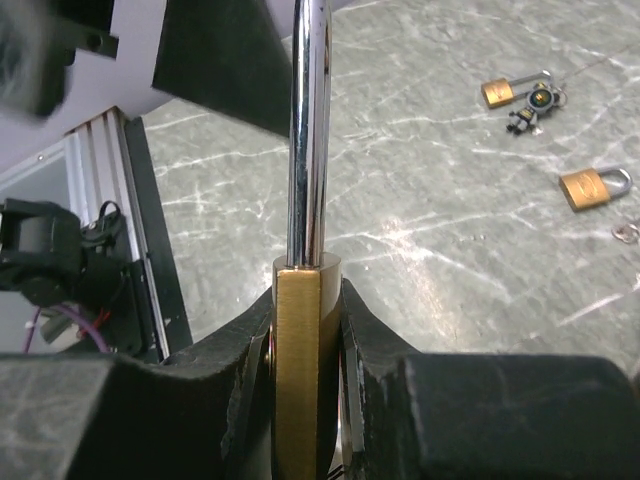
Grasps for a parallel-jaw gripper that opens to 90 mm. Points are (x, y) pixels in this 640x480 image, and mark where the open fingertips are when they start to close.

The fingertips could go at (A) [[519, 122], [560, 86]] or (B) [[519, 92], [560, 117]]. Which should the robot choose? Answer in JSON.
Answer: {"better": "B", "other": "finger_hits_object"}

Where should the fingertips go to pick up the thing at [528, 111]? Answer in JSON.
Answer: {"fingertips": [[515, 100], [554, 121]]}

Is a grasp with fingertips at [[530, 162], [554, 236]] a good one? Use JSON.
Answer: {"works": false, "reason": "misses"}

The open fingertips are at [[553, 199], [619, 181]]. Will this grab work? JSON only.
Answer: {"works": true}

